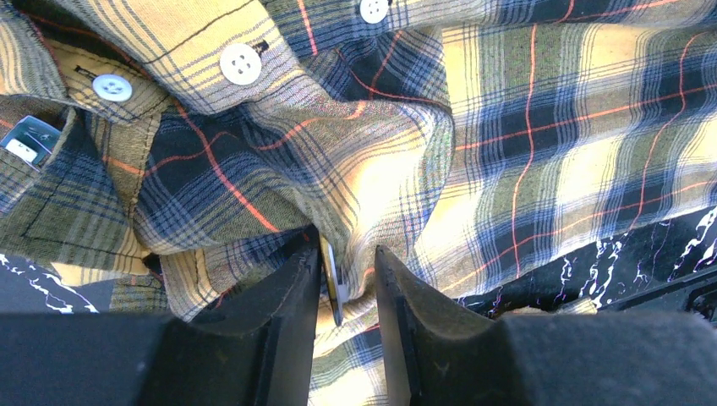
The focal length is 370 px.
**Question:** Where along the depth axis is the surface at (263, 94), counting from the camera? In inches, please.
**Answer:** 5

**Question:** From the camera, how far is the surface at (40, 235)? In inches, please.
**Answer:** 5

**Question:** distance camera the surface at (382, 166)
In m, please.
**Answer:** 0.14

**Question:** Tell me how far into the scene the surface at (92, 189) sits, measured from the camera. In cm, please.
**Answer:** 13

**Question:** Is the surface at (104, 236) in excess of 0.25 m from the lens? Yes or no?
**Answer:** No.

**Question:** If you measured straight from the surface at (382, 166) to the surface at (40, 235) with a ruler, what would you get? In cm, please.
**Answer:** 12

